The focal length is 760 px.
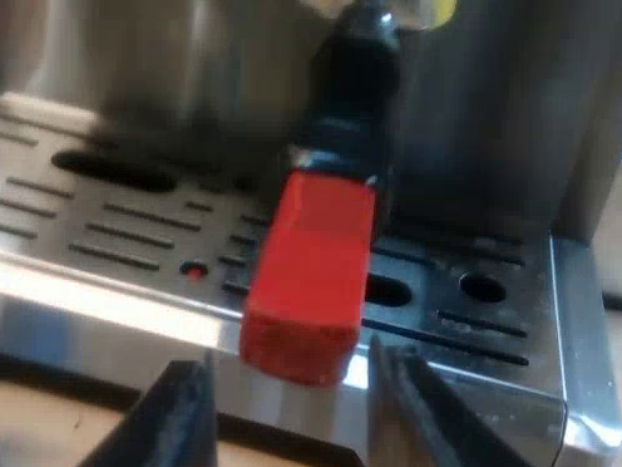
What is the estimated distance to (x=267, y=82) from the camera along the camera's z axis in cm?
34.0

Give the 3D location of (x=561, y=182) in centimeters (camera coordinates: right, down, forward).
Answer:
(11.1, -2.2, 34.5)

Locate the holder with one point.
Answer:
(353, 83)

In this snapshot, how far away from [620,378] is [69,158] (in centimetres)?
27.7

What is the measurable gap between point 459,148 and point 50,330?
7.55 inches

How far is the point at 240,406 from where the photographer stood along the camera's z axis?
0.861 feet

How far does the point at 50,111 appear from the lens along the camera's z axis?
373 millimetres

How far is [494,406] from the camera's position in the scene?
258 millimetres

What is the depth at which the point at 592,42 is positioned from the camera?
314mm

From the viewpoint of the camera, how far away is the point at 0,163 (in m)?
0.343

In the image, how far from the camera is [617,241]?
38.2 centimetres

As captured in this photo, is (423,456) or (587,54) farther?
(587,54)

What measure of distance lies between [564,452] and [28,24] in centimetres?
28.7

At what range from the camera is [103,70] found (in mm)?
356

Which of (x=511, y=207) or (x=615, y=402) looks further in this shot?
(x=511, y=207)

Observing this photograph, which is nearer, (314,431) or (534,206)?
(314,431)

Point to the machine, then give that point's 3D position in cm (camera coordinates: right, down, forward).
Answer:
[104, 39], at (-9.3, -8.7, 34.7)

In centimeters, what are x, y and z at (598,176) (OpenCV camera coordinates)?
(12.6, -2.5, 34.2)
